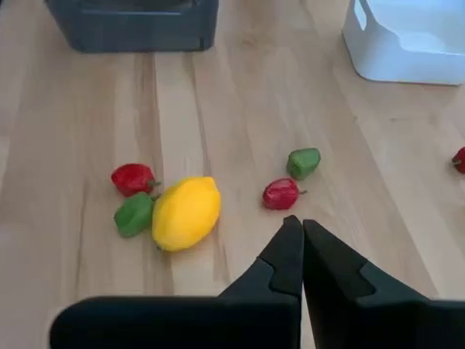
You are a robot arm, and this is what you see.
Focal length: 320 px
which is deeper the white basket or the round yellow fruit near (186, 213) The white basket.
